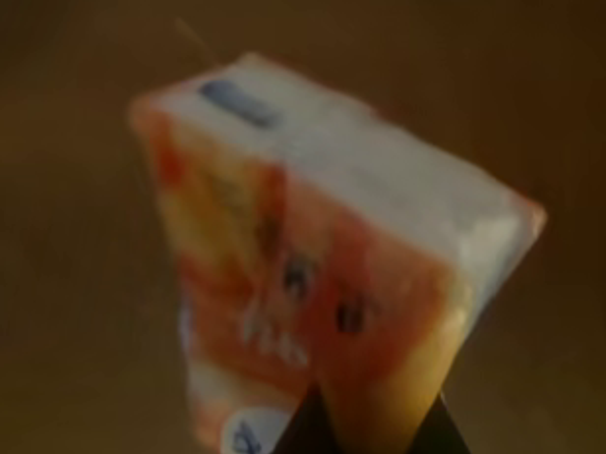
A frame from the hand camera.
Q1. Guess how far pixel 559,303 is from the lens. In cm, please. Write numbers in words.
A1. Twenty-nine centimetres

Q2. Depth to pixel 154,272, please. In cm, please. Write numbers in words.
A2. Twenty-three centimetres

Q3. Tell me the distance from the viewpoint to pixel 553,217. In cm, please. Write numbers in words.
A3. Twenty-nine centimetres

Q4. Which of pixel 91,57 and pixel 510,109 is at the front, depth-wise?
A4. Pixel 91,57

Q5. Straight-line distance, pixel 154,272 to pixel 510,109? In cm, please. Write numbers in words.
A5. Seventeen centimetres

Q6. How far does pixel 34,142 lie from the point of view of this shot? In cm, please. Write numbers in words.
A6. Twenty-two centimetres

